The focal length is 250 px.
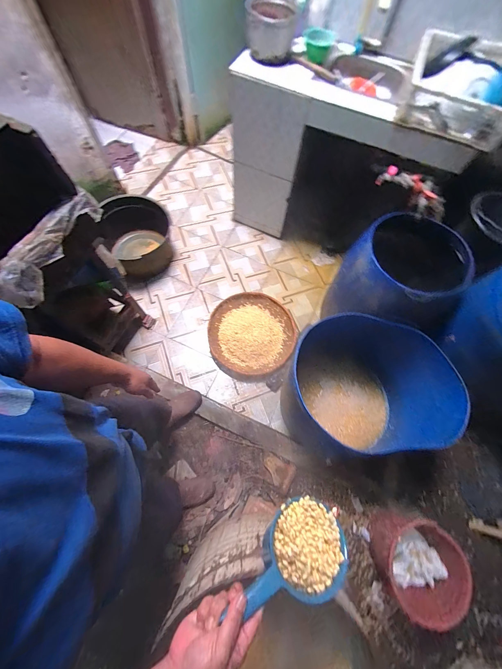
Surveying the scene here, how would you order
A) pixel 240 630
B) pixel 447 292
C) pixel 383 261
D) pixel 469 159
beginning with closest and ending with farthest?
1. pixel 240 630
2. pixel 447 292
3. pixel 469 159
4. pixel 383 261

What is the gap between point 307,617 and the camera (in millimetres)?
834

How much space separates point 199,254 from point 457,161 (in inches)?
58.26

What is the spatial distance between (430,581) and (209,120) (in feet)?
10.127

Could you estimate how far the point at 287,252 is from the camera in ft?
6.305

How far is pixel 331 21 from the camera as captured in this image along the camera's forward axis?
1.161 meters

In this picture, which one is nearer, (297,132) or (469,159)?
(469,159)

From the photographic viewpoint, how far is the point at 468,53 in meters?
0.974

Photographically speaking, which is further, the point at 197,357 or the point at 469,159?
the point at 197,357

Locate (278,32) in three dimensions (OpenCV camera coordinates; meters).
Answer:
(0.122, -1.353, 1.123)

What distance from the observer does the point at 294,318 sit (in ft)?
5.654

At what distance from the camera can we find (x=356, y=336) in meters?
1.437

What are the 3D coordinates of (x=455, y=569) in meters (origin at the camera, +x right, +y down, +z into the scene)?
(0.753, 0.866, 0.924)

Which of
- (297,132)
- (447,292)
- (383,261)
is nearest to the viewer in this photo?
(447,292)

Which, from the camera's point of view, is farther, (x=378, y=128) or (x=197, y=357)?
(x=197, y=357)

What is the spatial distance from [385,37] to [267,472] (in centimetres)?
210.6

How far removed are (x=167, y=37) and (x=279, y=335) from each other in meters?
1.941

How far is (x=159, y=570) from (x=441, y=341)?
1.582 meters

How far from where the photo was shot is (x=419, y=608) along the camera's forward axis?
91.9 centimetres

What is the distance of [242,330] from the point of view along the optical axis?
1.552 m

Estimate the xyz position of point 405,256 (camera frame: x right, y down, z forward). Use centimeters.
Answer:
(89.9, -45.1, 146.0)

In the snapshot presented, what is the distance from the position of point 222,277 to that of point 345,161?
97.8cm

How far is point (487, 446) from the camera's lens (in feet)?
4.307
